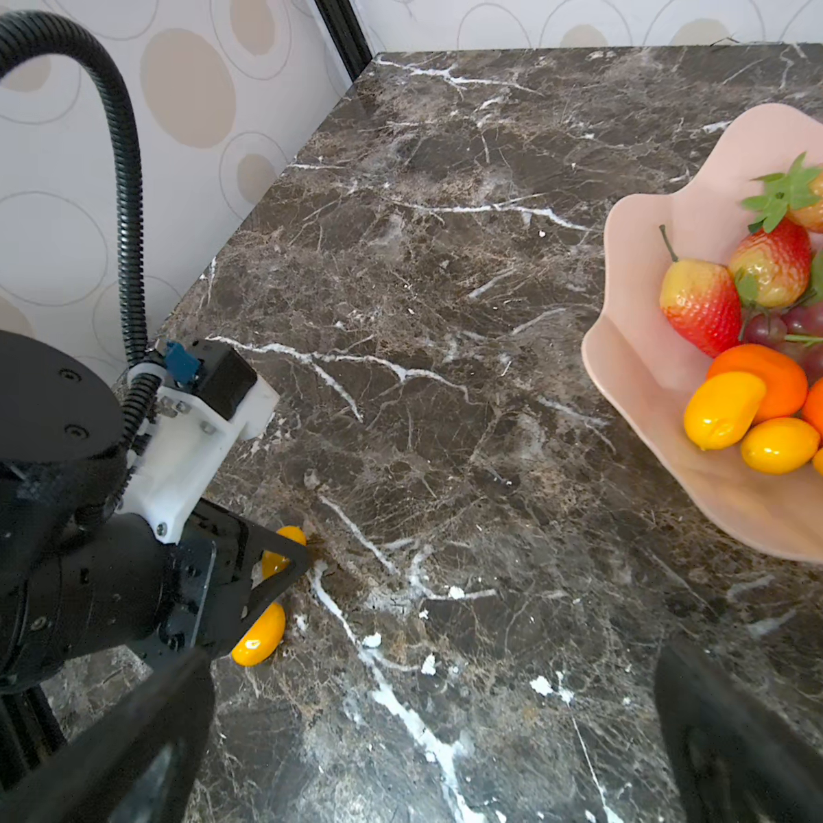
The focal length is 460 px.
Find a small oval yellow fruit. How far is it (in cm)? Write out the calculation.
Pixel: (717, 415)
Edges: (702, 448), (740, 371)
Span in the image = sqrt((740 - 702)^2 + (448 - 371)^2) = 86 px
Real span ≈ 3.9 cm
Distance from the camera = focal length * real span / span in the image = 460 * 3.9 / 86 = 20.9 cm
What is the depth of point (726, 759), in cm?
7.4
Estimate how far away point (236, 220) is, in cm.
60.6
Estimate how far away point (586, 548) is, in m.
0.26
